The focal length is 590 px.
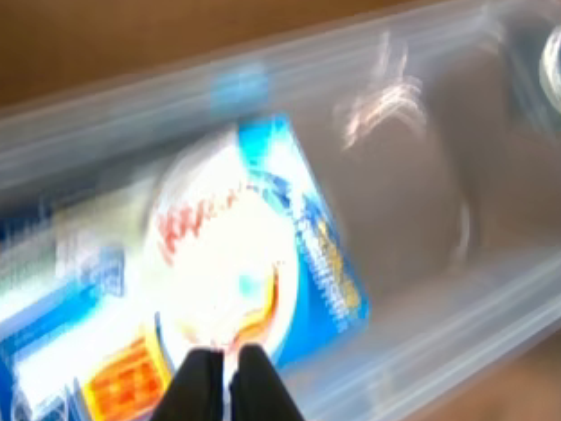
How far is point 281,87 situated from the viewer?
321 millimetres

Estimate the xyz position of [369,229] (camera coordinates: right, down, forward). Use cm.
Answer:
(4.7, 1.0, 32.7)

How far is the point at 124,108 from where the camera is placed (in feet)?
0.915

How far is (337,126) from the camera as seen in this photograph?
331mm

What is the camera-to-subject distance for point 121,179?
215 millimetres

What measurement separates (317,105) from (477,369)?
0.558 ft

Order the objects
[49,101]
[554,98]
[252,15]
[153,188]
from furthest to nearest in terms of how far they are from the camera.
1. [252,15]
2. [554,98]
3. [49,101]
4. [153,188]

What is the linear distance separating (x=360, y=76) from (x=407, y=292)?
0.125 meters

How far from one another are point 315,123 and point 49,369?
0.189 metres

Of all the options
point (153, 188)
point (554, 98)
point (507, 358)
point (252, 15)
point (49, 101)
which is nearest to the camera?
point (153, 188)

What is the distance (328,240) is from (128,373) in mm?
109

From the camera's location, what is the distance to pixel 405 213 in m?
0.339

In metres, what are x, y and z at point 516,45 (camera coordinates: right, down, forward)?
(0.116, -0.082, 0.298)

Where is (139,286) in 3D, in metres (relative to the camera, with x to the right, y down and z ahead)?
(-0.050, 0.027, 0.206)

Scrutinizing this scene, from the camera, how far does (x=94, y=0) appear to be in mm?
285

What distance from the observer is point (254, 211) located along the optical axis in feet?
0.763

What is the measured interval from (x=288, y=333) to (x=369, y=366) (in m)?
0.070

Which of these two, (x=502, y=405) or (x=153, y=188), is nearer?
(x=153, y=188)

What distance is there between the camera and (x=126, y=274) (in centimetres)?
20.3

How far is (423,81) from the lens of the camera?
1.198ft

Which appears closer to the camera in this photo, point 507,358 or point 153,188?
point 153,188

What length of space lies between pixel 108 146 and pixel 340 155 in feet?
0.420

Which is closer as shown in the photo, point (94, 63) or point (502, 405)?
point (94, 63)
